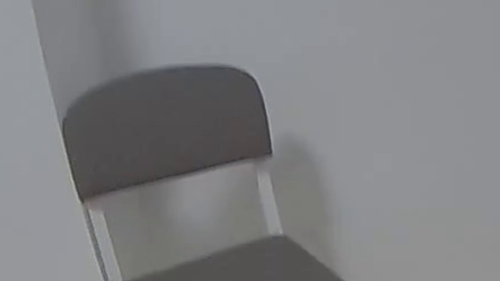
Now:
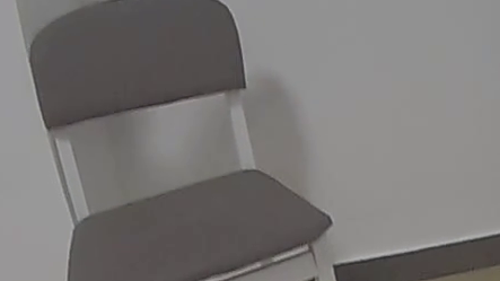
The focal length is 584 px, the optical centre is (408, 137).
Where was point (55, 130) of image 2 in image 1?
[88, 200]
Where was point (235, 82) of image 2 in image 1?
[262, 151]
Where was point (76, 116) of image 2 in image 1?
[108, 187]
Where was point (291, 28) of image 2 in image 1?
[315, 92]
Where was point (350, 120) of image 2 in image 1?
[373, 180]
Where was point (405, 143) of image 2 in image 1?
[427, 202]
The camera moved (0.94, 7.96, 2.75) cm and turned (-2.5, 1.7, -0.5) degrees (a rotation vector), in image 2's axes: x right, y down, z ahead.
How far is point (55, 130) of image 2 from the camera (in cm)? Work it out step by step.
Match in image 1: (88, 200)
Lens distortion: too large to triangulate
Estimated depth: about 95.3 cm
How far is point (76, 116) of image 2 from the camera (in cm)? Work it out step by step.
Match in image 1: (108, 187)
Lens distortion: too large to triangulate
Estimated depth: about 94.3 cm
